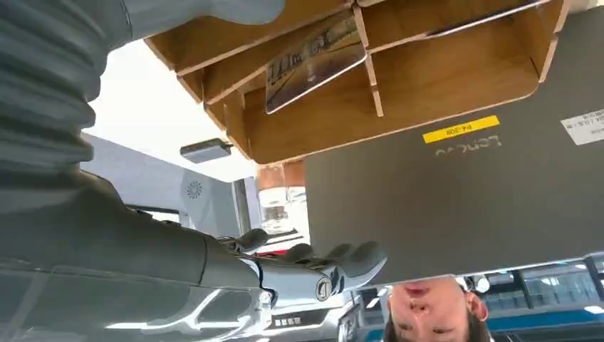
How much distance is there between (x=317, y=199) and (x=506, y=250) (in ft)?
0.62

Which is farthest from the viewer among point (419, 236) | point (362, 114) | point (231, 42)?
point (419, 236)

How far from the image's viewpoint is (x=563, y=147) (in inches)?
10.98

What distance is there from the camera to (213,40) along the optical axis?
167 millimetres

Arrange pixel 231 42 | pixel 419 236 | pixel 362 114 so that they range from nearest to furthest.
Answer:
pixel 231 42
pixel 362 114
pixel 419 236

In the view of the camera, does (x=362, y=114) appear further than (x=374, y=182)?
No

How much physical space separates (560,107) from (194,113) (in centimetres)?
41.3

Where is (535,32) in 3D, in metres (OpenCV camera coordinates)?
(0.135, -0.082, 0.176)

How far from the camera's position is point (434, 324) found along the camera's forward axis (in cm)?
51.2

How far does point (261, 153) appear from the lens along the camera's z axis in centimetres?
23.2

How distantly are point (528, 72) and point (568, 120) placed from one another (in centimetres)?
14.8

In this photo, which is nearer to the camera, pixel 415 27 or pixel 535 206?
pixel 415 27

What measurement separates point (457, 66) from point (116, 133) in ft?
1.40

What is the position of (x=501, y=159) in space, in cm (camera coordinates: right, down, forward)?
(19.4, -1.4, 29.7)

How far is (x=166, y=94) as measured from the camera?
14.19 inches

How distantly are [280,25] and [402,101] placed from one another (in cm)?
9.9

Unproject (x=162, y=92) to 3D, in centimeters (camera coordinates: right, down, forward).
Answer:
(-16.2, -9.4, 35.5)

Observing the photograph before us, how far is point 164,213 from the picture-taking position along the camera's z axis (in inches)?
151.14

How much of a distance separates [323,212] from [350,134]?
0.505 feet

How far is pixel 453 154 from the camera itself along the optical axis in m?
0.32

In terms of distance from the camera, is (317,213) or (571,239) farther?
(317,213)

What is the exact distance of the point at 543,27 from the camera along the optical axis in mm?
168

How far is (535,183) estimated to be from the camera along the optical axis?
0.28 m
